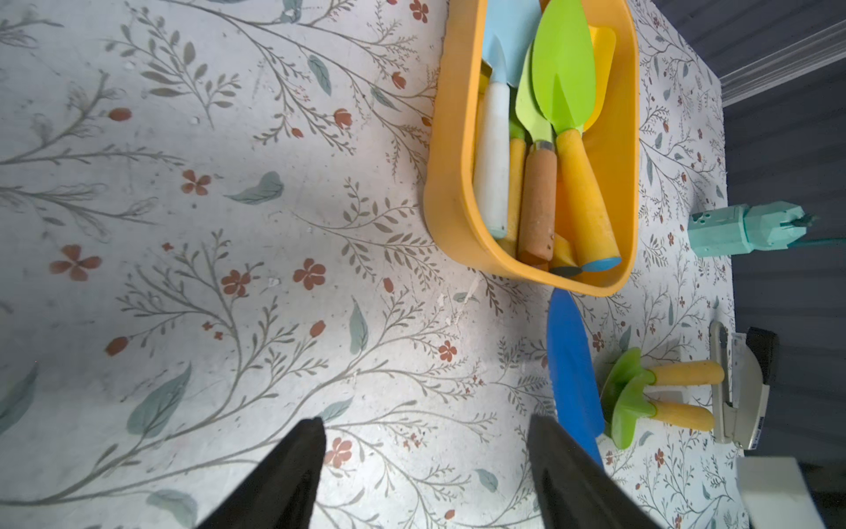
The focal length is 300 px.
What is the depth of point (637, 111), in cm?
23.4
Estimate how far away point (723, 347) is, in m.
0.416
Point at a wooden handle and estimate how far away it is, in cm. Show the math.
Pixel: (536, 237)
Endpoints: (522, 201), (554, 204)
Span in pixels = √((554 - 522)² + (204 - 201)²) = 32 px
Physical span ≈ 2.2 cm
Distance = focal length × physical span / span in pixels = 300 × 2.2 / 32 = 20.6 cm
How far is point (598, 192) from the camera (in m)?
0.209
